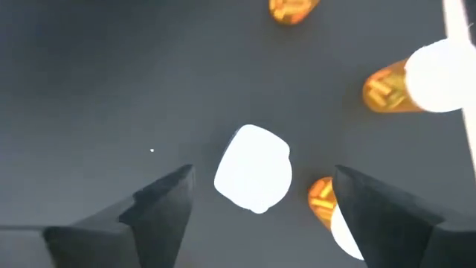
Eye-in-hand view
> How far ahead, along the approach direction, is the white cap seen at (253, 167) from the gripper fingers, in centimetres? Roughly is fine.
1 cm
